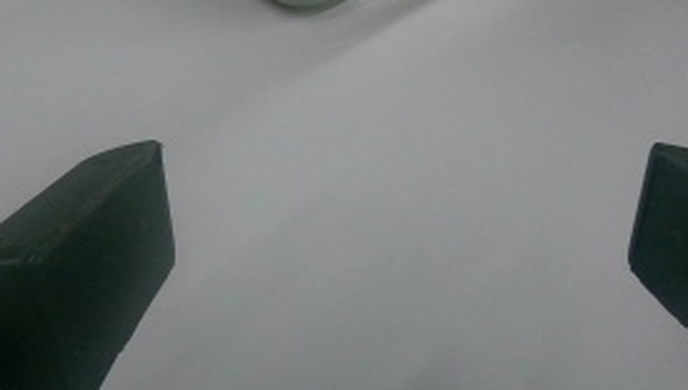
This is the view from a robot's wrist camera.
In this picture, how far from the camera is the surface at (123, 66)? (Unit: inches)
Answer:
Roughly 9.9 inches.
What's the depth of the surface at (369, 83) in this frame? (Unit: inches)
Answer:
9.1 inches.
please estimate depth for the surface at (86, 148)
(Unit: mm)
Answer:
Looks like 217 millimeters.
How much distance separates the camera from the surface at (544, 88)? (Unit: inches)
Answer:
Approximately 8.6 inches.
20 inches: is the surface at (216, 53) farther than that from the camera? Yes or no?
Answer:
no
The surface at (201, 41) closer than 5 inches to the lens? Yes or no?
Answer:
no
